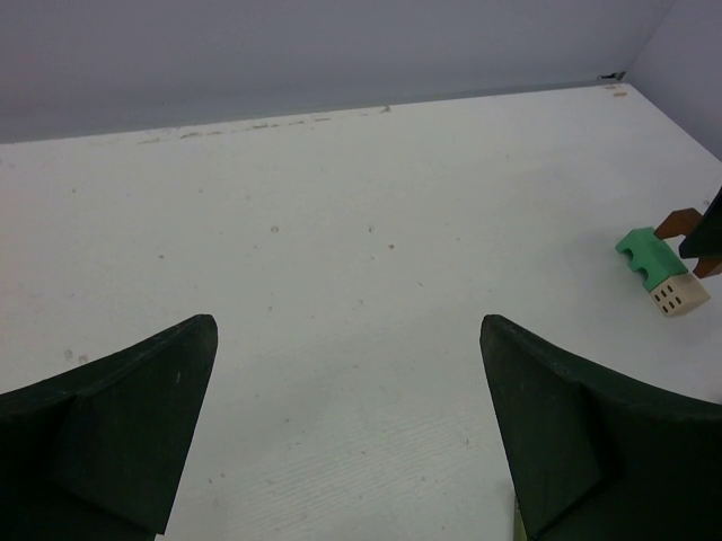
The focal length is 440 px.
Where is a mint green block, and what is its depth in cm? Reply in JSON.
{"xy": [652, 258], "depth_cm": 43.2}
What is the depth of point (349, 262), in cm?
39.3
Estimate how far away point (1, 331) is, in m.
0.30
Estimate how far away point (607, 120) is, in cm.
63.4
